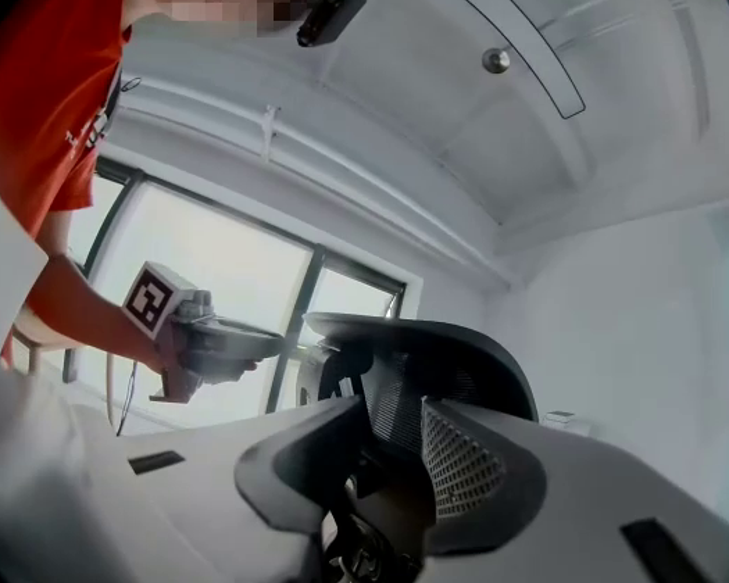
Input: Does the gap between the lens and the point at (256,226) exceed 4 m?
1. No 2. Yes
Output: 1.
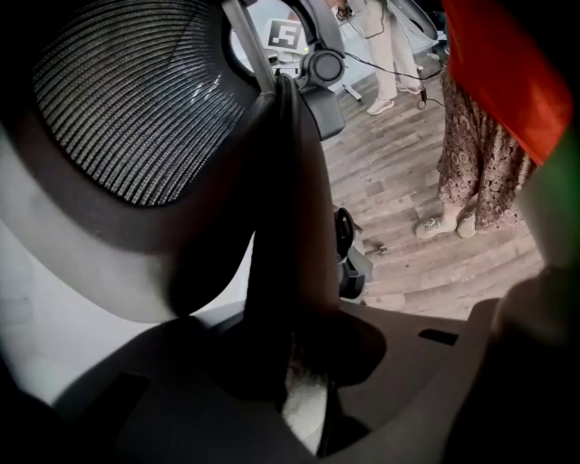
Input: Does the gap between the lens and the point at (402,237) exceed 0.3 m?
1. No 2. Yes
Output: 2.
